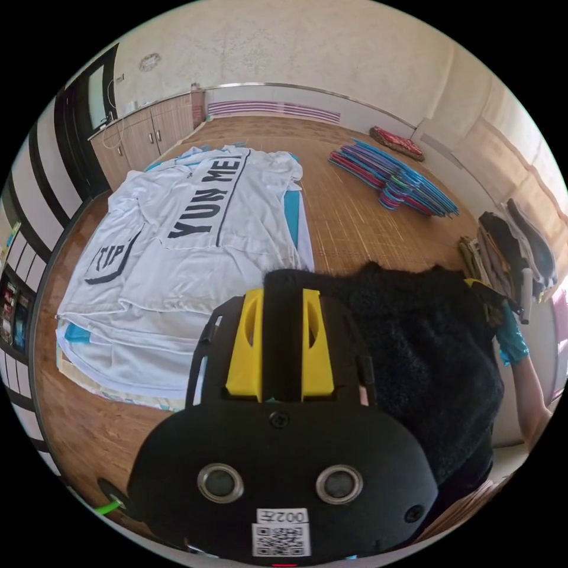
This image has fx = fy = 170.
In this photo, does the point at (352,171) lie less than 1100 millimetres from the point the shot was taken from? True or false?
True
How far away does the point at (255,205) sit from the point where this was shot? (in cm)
~32.5 centimetres
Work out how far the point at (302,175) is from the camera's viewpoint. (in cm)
~41.4 centimetres
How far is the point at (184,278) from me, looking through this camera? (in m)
~0.225 metres
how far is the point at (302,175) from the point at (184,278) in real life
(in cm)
~41.1 centimetres
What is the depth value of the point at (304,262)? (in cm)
~26.9 centimetres
